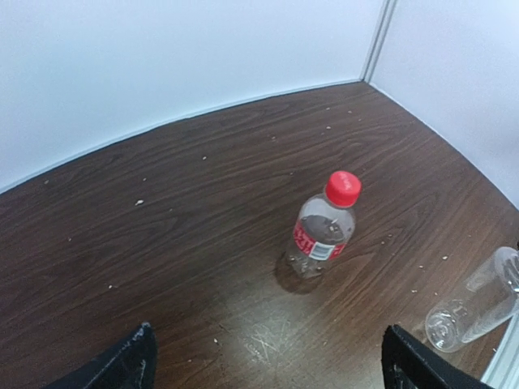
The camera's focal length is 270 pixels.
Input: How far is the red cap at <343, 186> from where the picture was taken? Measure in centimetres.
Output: ~23.5 centimetres
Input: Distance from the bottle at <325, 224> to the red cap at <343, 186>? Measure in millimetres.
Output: ~45 millimetres
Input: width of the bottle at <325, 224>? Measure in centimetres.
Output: ~5.8 centimetres
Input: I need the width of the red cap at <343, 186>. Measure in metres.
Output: ~0.031 metres
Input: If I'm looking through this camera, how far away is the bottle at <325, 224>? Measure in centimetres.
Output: ~26.1 centimetres
